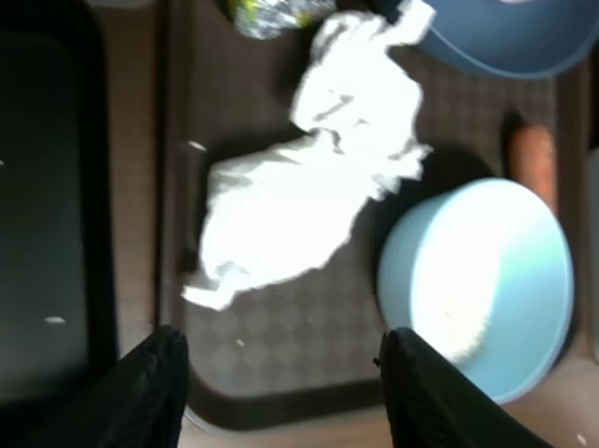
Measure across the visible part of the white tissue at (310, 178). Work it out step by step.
True span ≈ 17.5 cm
Opposite edges: (211, 307), (428, 26)
Span in pixels = √((428 - 211)² + (307 - 26)²) = 355 px
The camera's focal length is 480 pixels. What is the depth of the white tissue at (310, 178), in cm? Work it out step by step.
Distance from the camera = focal length · true span / span in pixels = 480 · 17.5 / 355 = 23.7 cm
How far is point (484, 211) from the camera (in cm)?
28.3
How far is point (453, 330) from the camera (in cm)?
28.4
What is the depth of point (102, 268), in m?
0.21
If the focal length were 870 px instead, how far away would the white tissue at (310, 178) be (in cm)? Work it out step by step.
Distance from the camera = focal length · true span / span in pixels = 870 · 17.5 / 355 = 42.9 cm
